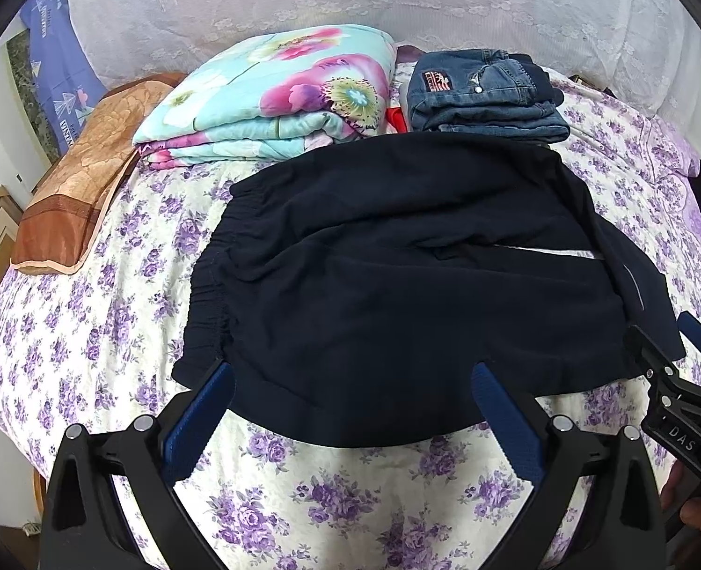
Does the spot at (389,400) appear deeper in the image than the spot at (361,99)? Return a boolean. -> False
Does the spot at (597,307) appear deeper in the image than the folded floral quilt near (281,102)? Return a boolean. -> False
Does the spot at (361,158) appear deeper in the image than the spot at (486,272)? Return a boolean. -> True
Find the depth of the spot at (276,179). -> 0.344 m.
